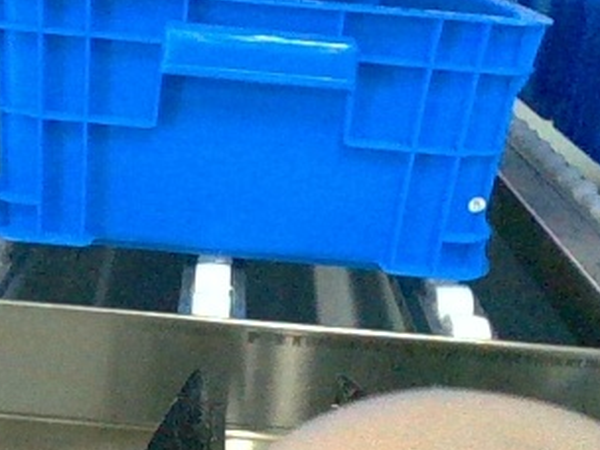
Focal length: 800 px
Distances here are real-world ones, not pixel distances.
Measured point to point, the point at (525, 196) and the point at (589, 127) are 258 mm apart.
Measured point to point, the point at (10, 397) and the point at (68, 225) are 112 mm apart.
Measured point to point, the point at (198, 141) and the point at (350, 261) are 122 mm apart.
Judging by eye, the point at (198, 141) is 459 mm from the camera.
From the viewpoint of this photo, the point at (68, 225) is 474 mm away.
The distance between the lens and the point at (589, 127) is 810 mm.
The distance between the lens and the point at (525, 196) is 594 mm.
